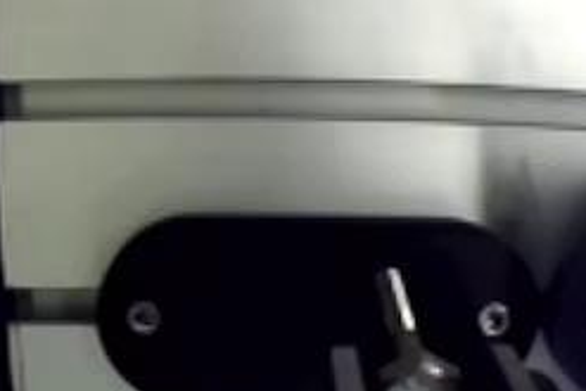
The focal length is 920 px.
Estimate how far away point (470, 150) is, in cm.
21.0
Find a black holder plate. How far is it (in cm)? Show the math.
Location: (255, 280)
Edge pixels: (98, 311), (537, 311)
Apparent size = 537 - 98 = 439 px
True size ~ 10.4 cm
Distance = focal length * true size / apparent size = 920 * 10.4 / 439 = 21.8 cm
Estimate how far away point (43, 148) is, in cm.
20.8
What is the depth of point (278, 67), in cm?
20.4
